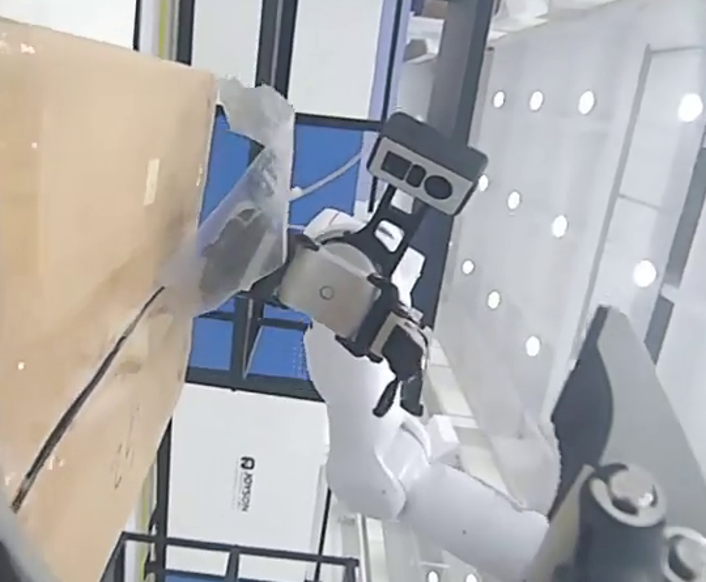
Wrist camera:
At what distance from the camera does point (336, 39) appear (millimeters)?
Around 3049mm.
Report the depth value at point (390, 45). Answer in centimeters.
Around 303.7cm.
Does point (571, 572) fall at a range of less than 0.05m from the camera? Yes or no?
No.
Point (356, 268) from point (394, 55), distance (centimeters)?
Around 286.4cm.
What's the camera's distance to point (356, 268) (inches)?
Around 15.7in.
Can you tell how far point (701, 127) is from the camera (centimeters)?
Around 510.7cm.
